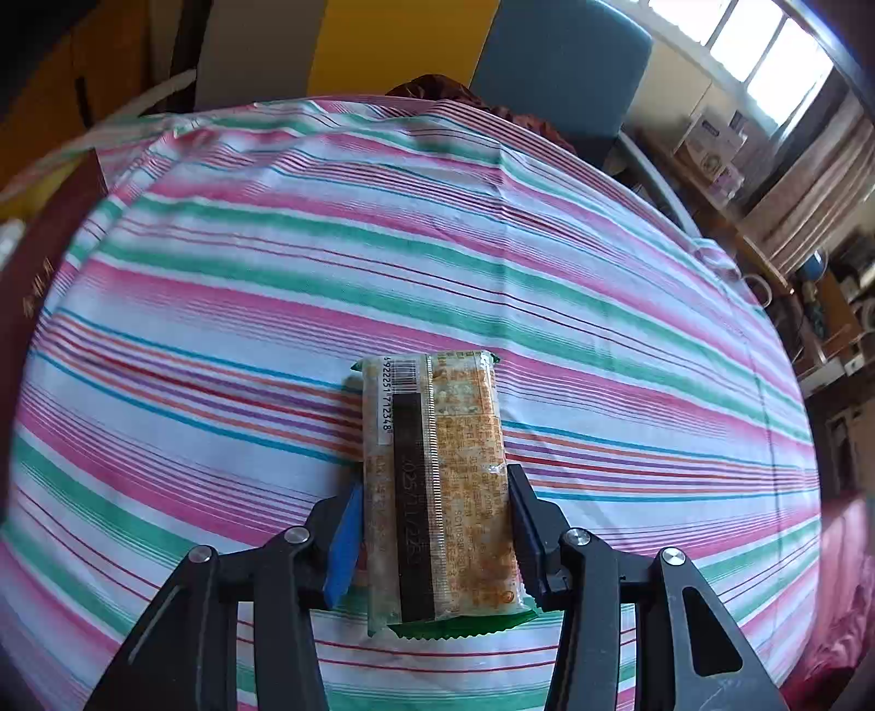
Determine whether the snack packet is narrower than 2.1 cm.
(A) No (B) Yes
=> (A)
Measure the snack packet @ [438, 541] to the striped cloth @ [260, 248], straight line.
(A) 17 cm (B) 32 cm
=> (A)
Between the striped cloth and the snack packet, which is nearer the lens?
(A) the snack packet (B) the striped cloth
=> (A)
